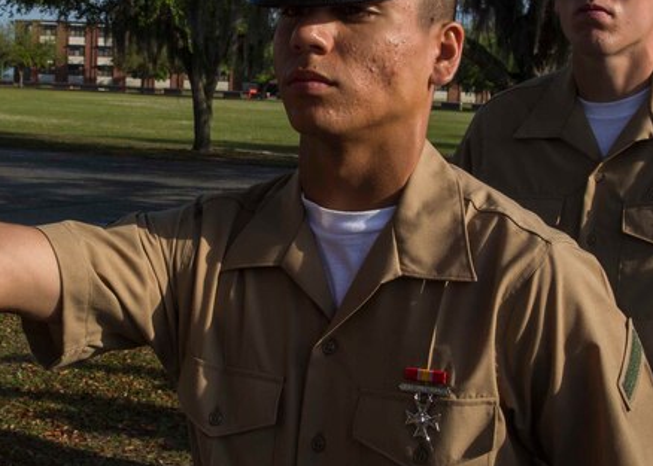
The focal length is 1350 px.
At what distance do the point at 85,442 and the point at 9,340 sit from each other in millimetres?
2702

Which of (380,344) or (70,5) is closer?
(380,344)

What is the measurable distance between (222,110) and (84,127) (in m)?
29.5

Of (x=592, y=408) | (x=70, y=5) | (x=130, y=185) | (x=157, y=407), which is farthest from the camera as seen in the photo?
(x=70, y=5)

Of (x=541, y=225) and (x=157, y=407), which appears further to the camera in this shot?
(x=157, y=407)

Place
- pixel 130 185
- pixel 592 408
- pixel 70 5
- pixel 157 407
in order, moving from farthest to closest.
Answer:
pixel 70 5 → pixel 130 185 → pixel 157 407 → pixel 592 408

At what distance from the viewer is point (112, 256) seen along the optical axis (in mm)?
2256

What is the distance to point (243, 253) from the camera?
7.64 feet

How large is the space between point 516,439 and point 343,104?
24.4 inches

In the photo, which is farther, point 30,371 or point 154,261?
point 30,371

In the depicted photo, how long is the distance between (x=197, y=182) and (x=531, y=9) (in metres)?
10.6

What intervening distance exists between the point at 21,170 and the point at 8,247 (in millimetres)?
23587

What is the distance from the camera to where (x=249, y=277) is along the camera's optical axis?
7.66 feet

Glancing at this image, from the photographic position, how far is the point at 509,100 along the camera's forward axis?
3969mm

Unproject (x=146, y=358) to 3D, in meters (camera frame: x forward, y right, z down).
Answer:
(9.78, -1.31, 0.92)

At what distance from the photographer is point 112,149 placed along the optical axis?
34268 millimetres

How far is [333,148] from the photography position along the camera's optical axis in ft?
7.62

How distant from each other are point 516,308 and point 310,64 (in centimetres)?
51

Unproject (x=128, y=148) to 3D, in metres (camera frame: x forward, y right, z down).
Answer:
(35.36, -5.24, -2.25)

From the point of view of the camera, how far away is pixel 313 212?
7.81 feet

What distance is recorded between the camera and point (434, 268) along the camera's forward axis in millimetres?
2221

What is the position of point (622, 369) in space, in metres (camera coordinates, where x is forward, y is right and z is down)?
(2.15, 0.45, 0.21)

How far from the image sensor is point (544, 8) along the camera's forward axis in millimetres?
14026
